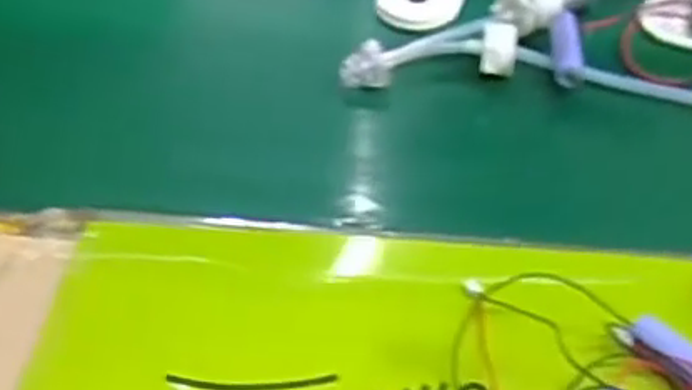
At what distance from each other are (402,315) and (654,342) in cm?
10.1

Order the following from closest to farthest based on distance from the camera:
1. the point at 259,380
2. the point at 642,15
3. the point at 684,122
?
the point at 259,380, the point at 684,122, the point at 642,15

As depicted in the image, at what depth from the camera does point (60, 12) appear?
29.49 inches

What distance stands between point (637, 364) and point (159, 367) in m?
0.190

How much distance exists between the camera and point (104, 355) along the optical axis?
0.394 m

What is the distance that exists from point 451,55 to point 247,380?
0.238 m

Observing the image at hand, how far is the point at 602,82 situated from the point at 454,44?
0.269ft

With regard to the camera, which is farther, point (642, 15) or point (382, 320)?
point (642, 15)

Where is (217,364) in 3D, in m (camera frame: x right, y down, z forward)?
(-0.053, 0.069, 0.395)

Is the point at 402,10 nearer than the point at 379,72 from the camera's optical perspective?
No

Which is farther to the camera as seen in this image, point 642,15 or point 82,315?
point 642,15

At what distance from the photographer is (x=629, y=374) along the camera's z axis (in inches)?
14.99

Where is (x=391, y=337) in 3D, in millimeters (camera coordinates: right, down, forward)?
(19, 59, 404)

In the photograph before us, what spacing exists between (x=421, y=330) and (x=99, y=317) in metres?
0.135

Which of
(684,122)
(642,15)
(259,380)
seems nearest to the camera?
(259,380)

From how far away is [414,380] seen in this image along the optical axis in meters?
0.390

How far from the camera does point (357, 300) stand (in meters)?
0.418

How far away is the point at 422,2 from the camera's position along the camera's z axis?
59.4 cm

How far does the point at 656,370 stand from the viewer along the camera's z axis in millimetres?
378

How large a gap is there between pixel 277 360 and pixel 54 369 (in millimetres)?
90

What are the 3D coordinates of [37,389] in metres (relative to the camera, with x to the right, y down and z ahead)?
(-0.124, 0.078, 0.385)

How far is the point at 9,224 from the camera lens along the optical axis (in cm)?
45.8

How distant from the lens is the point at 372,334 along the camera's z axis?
406 millimetres
